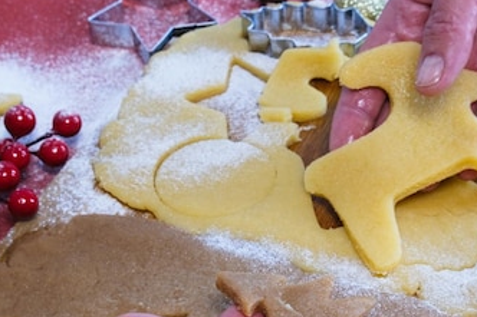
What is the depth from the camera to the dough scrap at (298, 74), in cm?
66.2
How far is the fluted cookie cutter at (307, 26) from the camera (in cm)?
71.0
